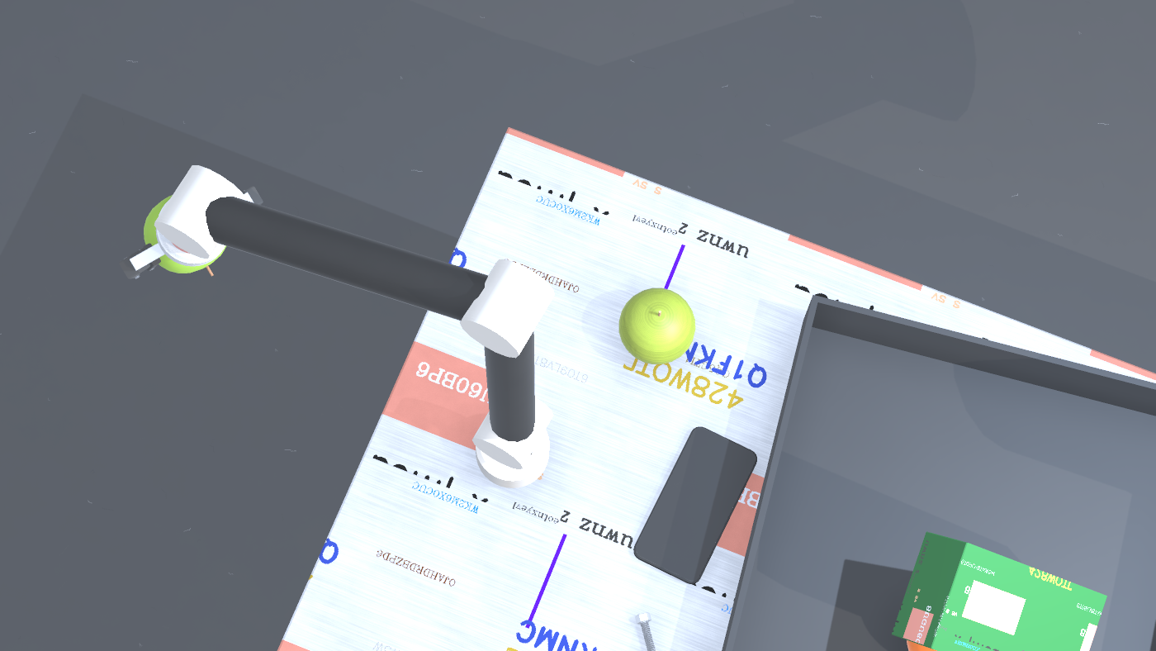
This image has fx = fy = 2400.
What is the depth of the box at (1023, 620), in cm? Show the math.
True size ≈ 17.4 cm
Opposite edges: (909, 582), (1091, 643)
Apparent size = √((1091 − 909)² + (643 − 582)²) = 192 px
Distance from the camera = focal length × true size ÷ apparent size = 2400 × 17.4 ÷ 192 = 217.5 cm
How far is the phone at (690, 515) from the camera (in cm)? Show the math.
True size ≈ 14.0 cm
Opposite edges: (663, 570), (728, 439)
Apparent size = √((728 − 663)² + (570 − 439)²) = 146 px
Distance from the camera = focal length × true size ÷ apparent size = 2400 × 14.0 ÷ 146 = 230.1 cm
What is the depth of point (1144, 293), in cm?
303.8
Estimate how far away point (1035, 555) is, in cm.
224.5
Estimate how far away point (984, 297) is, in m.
3.030
